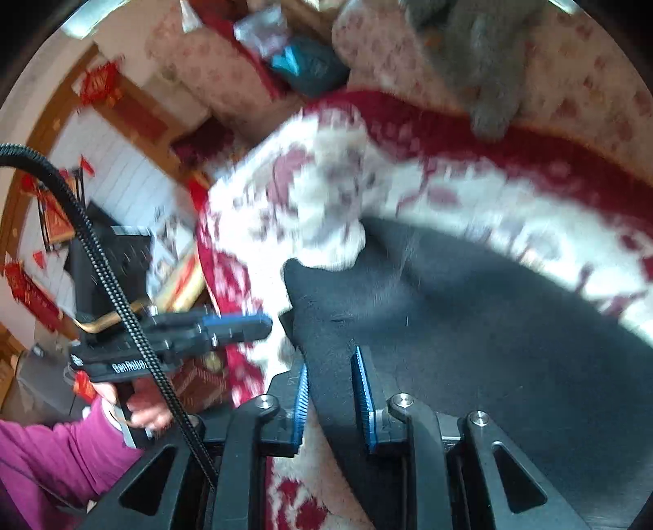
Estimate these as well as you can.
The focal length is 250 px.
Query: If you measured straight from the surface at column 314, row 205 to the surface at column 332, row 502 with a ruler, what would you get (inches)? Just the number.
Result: 14.7
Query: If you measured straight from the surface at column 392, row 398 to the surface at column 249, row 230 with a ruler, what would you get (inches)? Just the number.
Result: 14.8
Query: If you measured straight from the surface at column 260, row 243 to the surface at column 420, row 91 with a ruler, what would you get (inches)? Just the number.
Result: 15.8
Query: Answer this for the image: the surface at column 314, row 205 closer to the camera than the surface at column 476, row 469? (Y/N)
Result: N.
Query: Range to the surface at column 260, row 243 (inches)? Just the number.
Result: 15.4
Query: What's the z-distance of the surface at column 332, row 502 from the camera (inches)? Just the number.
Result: 4.3
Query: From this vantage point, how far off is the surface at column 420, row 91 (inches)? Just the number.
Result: 12.8
